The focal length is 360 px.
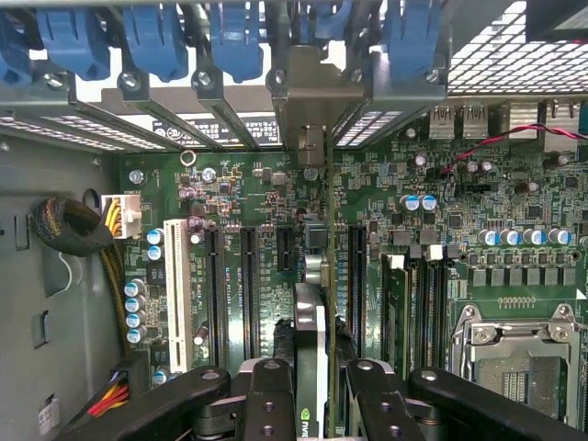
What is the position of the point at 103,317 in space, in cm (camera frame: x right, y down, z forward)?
(-10.6, 5.2, 20.0)

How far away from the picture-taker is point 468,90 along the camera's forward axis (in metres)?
0.16

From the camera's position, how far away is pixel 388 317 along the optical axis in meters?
0.21

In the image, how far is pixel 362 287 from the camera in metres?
0.21

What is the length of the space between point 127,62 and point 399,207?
0.518ft

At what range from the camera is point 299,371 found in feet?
0.43

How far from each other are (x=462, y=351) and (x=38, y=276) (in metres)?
0.22

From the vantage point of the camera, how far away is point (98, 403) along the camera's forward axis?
0.17m

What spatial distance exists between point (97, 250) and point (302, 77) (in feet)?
0.41

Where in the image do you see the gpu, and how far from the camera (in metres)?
[309, 367], 0.130 metres

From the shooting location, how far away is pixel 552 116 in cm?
17.6

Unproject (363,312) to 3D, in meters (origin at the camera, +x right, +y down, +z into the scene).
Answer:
(0.041, 0.051, 0.210)

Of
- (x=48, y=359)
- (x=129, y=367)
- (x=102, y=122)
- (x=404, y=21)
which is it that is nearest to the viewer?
(x=404, y=21)

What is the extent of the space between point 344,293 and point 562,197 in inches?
5.42

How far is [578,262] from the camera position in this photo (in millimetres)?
209

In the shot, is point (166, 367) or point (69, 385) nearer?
point (69, 385)

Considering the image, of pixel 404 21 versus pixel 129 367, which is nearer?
pixel 404 21

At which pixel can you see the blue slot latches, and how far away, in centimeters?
[236,37], 8.4 centimeters

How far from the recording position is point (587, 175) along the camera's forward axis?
20.6 cm

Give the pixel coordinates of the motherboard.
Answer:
(387, 231)
